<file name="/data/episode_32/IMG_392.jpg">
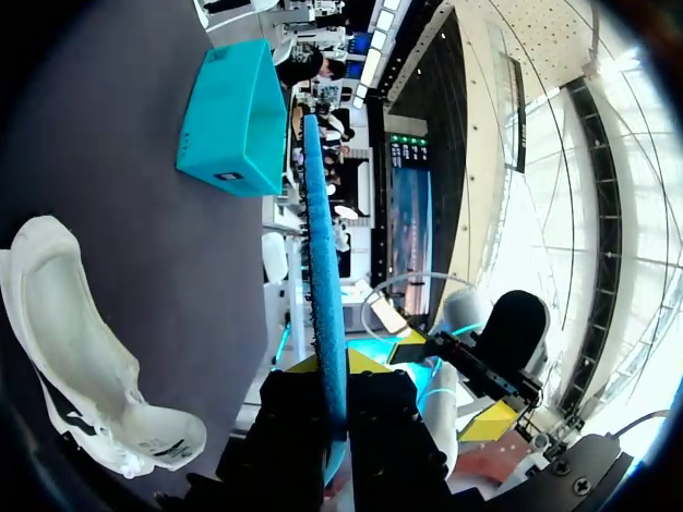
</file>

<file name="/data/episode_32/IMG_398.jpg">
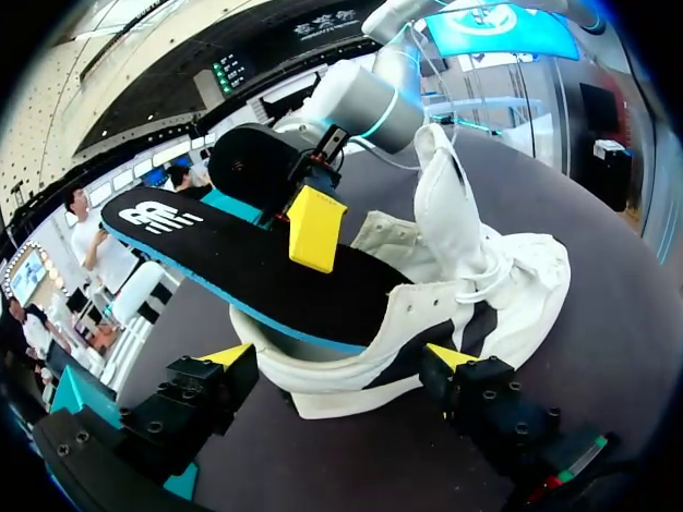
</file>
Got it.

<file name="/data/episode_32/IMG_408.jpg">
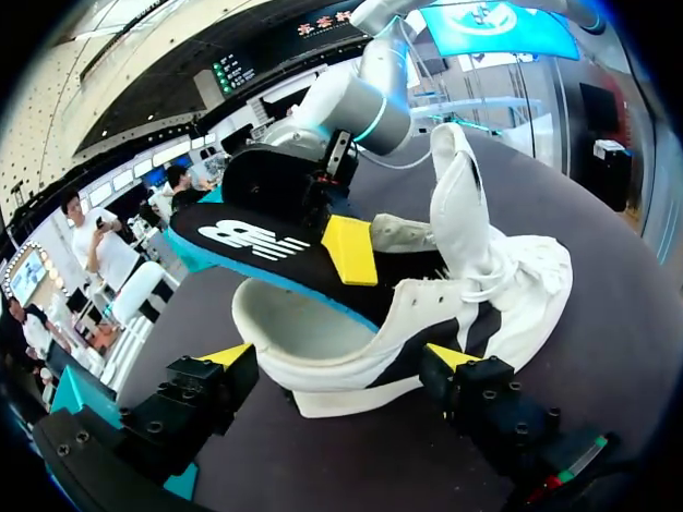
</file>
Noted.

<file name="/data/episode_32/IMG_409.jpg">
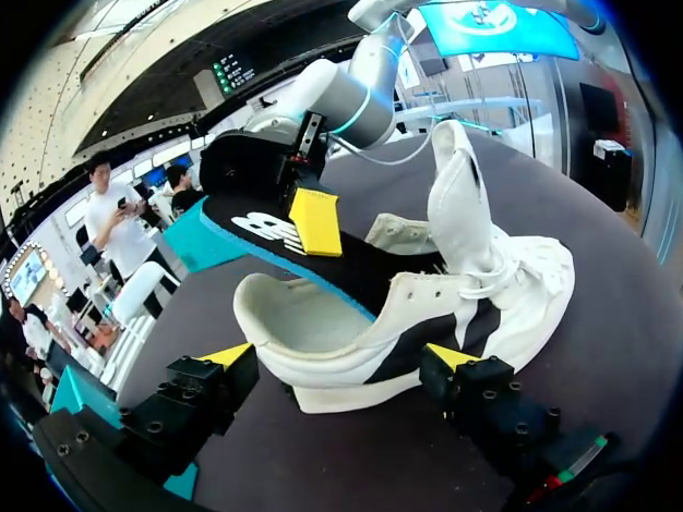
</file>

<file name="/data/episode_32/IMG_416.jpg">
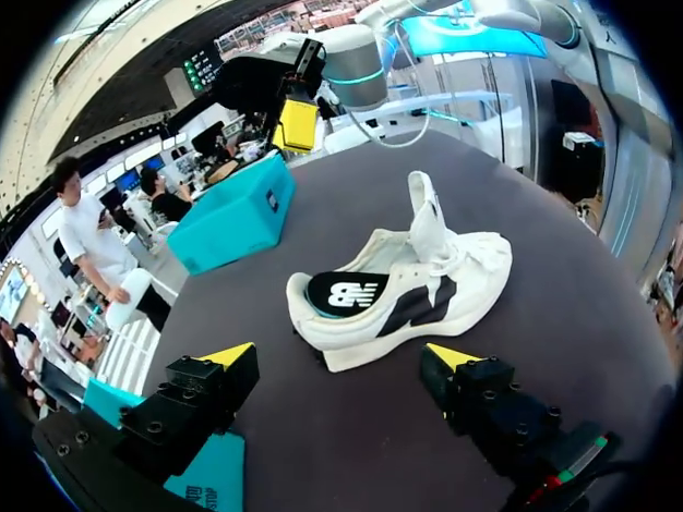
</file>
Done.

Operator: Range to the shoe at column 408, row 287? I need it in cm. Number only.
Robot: 20
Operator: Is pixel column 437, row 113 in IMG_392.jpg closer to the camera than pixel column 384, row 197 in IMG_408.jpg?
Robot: no
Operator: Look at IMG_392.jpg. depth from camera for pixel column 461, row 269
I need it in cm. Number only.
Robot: 552
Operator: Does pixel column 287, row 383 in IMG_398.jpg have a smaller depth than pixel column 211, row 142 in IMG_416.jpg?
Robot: yes
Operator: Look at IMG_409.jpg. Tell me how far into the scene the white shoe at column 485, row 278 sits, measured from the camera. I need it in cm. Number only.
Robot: 11
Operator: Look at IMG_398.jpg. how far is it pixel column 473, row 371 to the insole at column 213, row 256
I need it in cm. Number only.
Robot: 13
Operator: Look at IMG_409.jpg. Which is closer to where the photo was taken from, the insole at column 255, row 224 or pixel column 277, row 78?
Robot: insole at column 255, row 224
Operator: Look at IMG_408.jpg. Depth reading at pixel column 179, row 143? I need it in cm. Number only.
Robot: 551
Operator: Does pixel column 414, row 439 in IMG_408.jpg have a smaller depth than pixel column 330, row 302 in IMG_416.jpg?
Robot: yes
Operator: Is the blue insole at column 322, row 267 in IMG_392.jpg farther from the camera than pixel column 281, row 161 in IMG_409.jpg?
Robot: no
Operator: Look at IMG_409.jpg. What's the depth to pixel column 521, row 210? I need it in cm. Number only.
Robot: 27
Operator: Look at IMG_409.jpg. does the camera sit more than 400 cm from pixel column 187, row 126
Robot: yes
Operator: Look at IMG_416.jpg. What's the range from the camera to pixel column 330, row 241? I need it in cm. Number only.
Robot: 46
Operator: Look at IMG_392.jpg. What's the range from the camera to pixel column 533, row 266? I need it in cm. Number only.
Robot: 398
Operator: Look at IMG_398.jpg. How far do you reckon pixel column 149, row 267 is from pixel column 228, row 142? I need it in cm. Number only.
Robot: 133
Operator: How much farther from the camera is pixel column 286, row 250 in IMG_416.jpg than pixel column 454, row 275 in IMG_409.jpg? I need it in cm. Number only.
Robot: 38
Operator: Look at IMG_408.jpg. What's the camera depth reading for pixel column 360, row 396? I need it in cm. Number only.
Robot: 15
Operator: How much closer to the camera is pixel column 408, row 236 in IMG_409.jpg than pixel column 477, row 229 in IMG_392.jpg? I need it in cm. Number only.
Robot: 497
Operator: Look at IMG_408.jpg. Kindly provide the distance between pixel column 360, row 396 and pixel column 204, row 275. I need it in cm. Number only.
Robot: 49
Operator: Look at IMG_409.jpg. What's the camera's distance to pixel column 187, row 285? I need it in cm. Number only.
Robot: 48
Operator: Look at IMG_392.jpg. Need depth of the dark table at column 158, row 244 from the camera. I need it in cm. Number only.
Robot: 28
